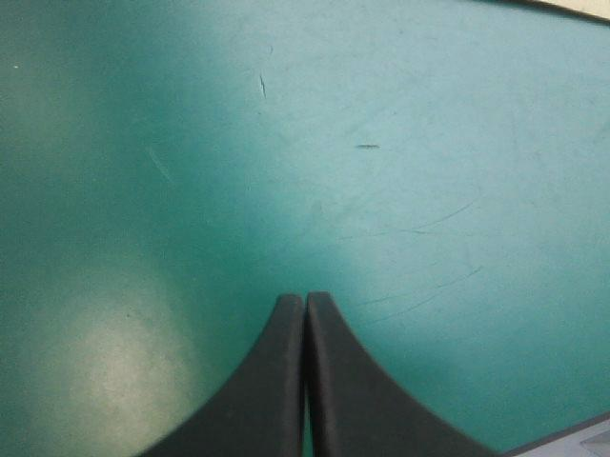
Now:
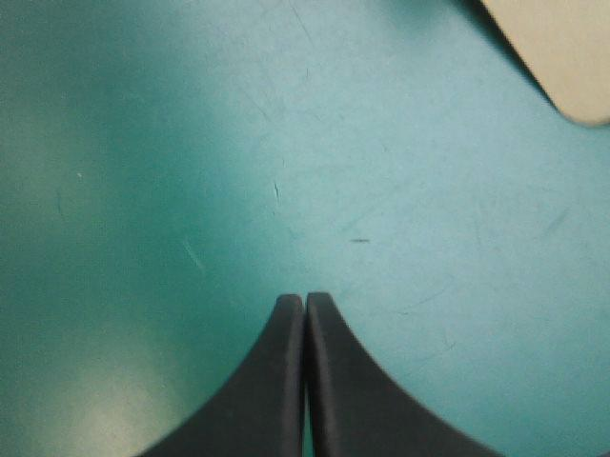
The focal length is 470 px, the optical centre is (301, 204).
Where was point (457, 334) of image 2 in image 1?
[484, 257]
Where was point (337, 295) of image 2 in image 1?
[338, 211]
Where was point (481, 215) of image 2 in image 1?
[519, 113]
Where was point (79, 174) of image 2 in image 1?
[18, 66]
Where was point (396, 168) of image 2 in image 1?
[414, 56]
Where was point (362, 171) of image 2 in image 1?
[371, 60]
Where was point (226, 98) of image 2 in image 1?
out of view
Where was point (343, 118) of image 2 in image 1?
out of view
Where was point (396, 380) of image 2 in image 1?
[409, 311]
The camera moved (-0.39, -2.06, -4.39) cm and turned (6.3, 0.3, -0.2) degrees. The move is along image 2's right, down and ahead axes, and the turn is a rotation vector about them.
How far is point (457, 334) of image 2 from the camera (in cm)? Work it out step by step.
In image 1: (484, 257)
Lens distortion: small
Corrected for the turn = (484, 257) rotated by (-6.3, -0.3, 0.2) degrees = (484, 311)
Shift in x = 484 - 457 = 27 px
Pixels from centre = 484 - 301 = 183 px
Depth = (focal length * move right - pixels from centre * move ahead) / shift = (470 * (-0.39) - 183 * (-4.39)) / 27 = (-183.3 - (-803.37)) / 27 = 620.07 / 27 = 23.0 cm
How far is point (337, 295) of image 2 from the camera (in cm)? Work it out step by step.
In image 1: (338, 211)
Lens distortion: small
Corrected for the turn = (338, 211) rotated by (-6.3, -0.3, 0.2) degrees = (336, 263)
Shift in y = 263 - 295 = -32 px
Pixels from centre = 263 - 204 = 59 px
Depth = (focal length * move down - pixels from centre * move ahead) / shift = (470 * (-2.06) - 59 * (-4.39)) / (-32) = (-968.2 - (-259.01)) / (-32) = -709.19 / (-32) = 22.2 cm
